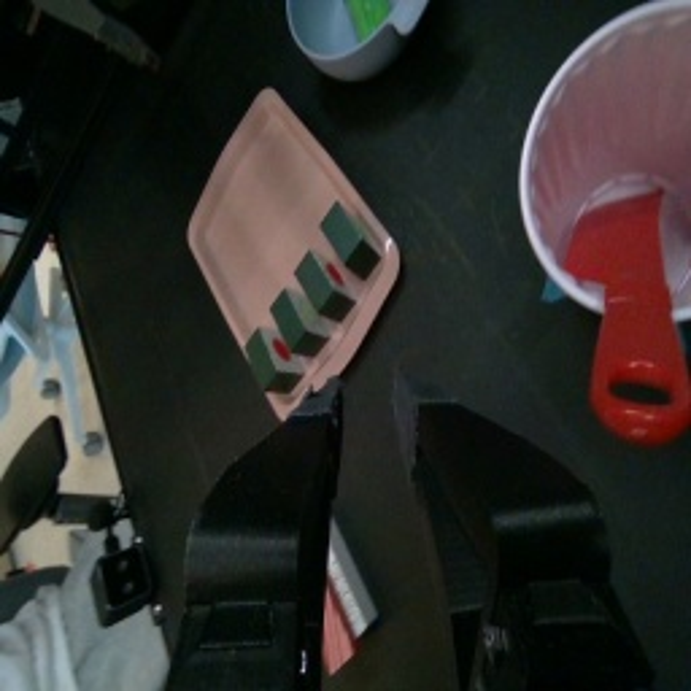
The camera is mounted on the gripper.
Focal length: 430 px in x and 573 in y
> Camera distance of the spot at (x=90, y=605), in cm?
It's roughly 62.0 cm from the lens.
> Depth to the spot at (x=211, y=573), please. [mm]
I'd estimate 70 mm.
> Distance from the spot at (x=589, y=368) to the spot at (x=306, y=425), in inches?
The distance is about 8.9 in.
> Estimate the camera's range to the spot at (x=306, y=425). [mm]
Estimated at 109 mm.
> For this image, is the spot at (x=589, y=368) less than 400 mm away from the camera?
yes
